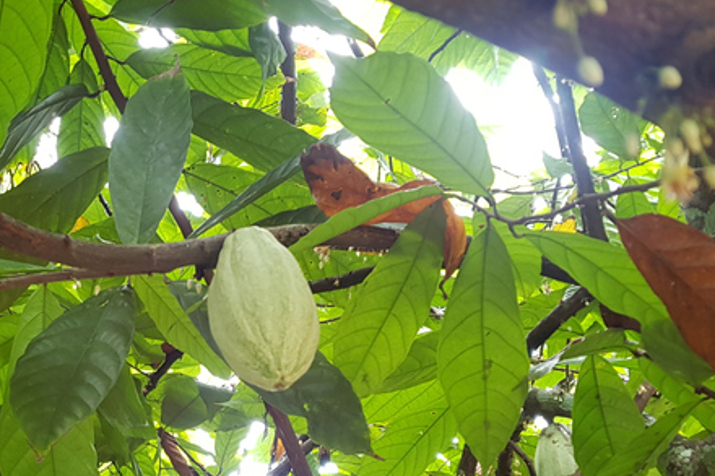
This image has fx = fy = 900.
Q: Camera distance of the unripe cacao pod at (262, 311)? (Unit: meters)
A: approx. 0.720 m
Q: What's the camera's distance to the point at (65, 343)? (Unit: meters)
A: approx. 0.793 m
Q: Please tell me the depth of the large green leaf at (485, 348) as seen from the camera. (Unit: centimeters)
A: approx. 79.4 cm
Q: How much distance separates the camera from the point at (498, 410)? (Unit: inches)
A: approx. 32.0 in
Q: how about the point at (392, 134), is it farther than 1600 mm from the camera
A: no
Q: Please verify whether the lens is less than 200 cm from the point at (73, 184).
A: yes
